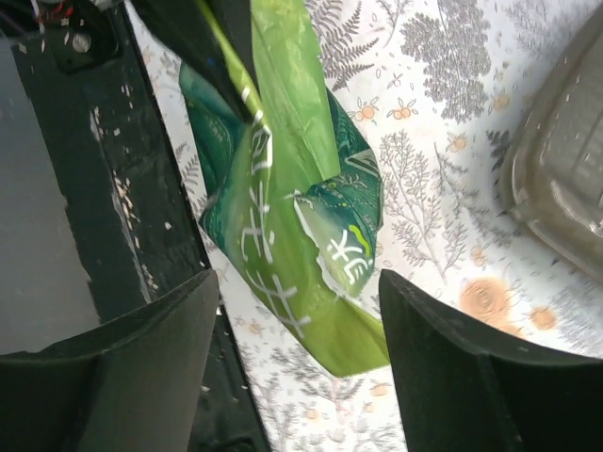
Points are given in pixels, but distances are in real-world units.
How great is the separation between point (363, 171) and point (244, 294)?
6.66 inches

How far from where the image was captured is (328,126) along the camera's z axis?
0.249 metres

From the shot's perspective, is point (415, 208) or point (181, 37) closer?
point (181, 37)

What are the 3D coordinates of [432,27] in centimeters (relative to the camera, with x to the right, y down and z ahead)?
(13.2, -20.4, 36.9)

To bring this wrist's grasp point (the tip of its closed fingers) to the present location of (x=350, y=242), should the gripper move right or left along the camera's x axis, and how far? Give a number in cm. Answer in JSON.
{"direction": "right", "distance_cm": 3.2}

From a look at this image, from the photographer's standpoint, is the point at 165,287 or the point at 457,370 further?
the point at 165,287

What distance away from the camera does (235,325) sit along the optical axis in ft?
1.171

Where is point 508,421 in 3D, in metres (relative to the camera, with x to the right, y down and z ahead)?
(0.034, 0.031, 0.060)

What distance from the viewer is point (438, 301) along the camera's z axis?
0.109 m

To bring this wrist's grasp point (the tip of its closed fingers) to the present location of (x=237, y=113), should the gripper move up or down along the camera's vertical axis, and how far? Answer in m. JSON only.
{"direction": "up", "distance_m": 0.085}

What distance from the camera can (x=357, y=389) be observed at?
34.7 cm

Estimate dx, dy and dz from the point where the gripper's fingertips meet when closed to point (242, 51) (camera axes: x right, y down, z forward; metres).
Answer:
(-0.028, -0.109, 0.035)

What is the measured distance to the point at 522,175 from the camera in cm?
28.4

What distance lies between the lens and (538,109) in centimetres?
28.9

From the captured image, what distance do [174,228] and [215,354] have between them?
13.1 cm

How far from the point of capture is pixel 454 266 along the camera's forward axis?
13.78 inches

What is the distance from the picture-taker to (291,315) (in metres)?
0.204

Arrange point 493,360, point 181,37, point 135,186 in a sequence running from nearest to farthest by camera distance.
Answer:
point 493,360
point 181,37
point 135,186

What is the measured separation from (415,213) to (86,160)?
337mm

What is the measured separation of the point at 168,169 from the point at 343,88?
19.5 centimetres

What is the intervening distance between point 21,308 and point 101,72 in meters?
0.256

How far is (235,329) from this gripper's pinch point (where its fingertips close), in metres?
0.230

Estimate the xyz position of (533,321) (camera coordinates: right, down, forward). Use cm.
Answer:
(21.7, 8.5, 34.2)

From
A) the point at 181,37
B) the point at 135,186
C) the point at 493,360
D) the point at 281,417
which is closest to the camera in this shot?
the point at 493,360

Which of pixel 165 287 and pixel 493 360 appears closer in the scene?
pixel 493 360

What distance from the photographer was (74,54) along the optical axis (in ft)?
1.266

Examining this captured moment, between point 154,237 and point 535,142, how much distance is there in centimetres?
34.8
